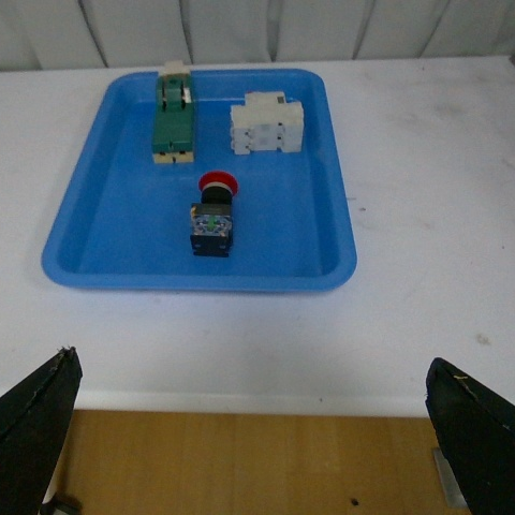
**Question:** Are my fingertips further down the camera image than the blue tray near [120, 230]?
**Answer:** Yes.

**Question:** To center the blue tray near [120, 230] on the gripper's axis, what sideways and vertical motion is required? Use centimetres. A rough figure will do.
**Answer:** Left: 9 centimetres, down: 11 centimetres.

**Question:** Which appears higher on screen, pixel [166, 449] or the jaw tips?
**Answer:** The jaw tips.

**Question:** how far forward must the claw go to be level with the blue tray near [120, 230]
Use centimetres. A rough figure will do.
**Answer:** 31 centimetres.

